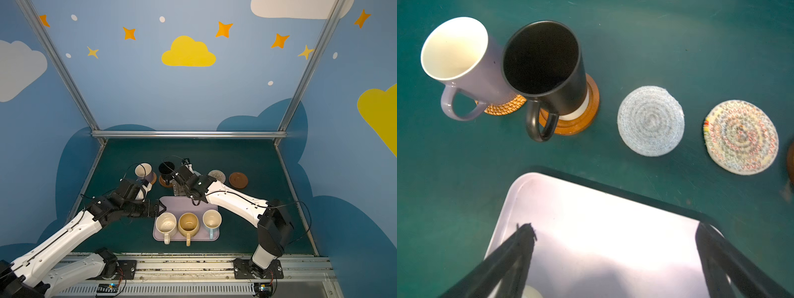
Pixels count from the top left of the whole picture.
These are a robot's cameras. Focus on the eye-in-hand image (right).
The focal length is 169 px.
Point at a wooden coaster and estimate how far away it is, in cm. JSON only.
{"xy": [577, 121], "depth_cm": 26.8}
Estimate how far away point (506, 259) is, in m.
0.073
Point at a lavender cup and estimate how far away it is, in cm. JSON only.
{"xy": [456, 65], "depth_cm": 23.3}
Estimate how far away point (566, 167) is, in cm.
26.2
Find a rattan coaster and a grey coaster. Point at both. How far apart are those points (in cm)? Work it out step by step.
Rattan coaster: at (506, 107), depth ≈ 28.6 cm
Grey coaster: at (651, 121), depth ≈ 26.7 cm
Gap in the image plane ≈ 24.1 cm
Depth gap = 28.6 - 26.7 = 1.9 cm
Total distance = √(gap in the image plane² + depth gap²) = √(24.1² + 1.9²) = 24.2 cm
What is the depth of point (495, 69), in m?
0.226
